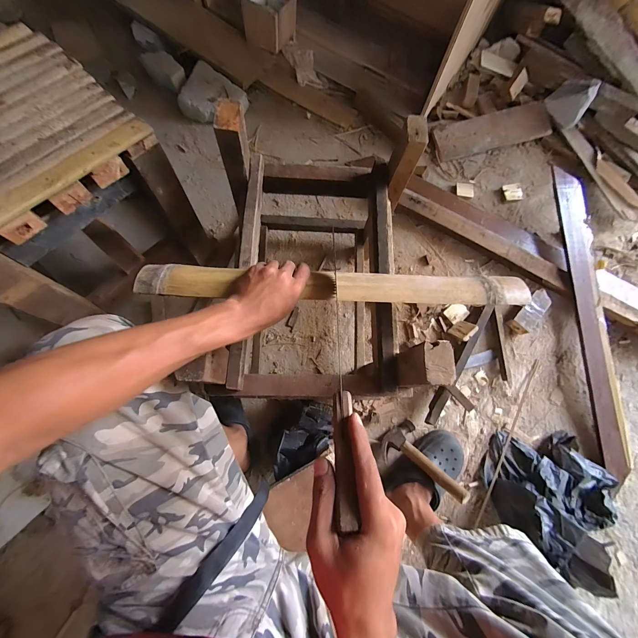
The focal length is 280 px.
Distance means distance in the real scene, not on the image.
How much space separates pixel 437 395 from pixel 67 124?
952 millimetres

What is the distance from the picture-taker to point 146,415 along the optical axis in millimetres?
353

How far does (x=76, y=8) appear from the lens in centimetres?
117.8

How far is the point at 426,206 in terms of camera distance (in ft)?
2.878

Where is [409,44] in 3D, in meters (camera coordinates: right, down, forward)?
(0.332, -1.013, 1.028)

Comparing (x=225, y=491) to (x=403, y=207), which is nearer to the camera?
(x=225, y=491)

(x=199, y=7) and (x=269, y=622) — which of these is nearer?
(x=269, y=622)

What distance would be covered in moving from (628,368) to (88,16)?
2431 mm

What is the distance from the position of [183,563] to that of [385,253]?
55.0cm

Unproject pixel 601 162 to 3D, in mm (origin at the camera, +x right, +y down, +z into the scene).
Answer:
(961, -532, 947)

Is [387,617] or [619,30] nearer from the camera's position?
[387,617]

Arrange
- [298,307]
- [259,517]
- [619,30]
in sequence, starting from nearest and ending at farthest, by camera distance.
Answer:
[259,517] < [298,307] < [619,30]

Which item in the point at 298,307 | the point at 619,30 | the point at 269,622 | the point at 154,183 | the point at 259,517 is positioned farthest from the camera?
the point at 619,30

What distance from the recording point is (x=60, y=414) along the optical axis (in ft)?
0.736

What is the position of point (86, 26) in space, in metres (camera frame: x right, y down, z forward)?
(-0.971, -1.225, 1.166)

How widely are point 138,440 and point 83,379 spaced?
0.147m

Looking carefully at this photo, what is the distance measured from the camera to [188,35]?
3.354ft

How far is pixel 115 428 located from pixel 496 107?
4.761 ft

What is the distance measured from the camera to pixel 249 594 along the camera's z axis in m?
0.362

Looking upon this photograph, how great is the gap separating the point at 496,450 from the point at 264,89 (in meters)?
1.402

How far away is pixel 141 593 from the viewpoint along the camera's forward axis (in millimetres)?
334

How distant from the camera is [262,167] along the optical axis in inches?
22.85

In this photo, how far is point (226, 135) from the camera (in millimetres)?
463
